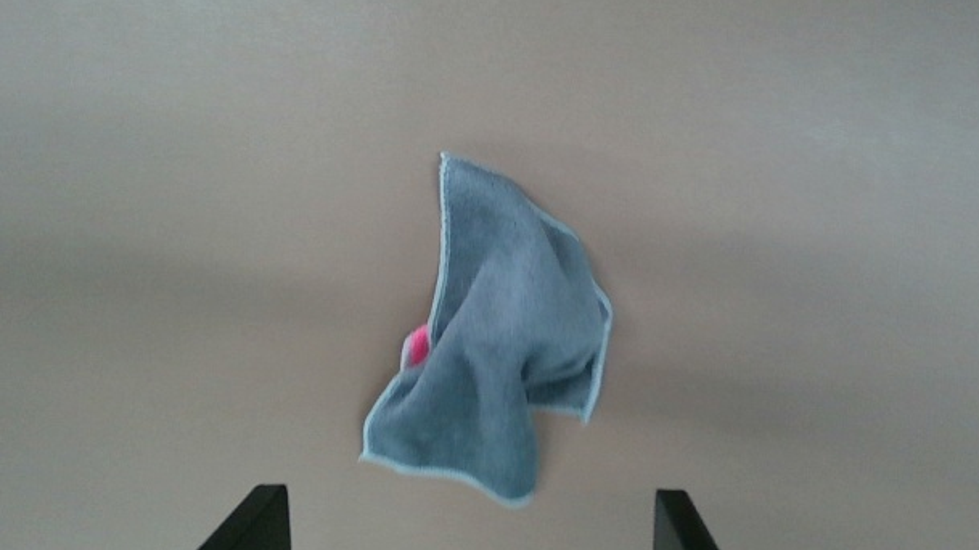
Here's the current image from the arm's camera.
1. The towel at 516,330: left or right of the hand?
right
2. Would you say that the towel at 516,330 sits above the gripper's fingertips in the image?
yes
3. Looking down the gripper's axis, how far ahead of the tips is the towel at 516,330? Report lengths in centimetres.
17.4
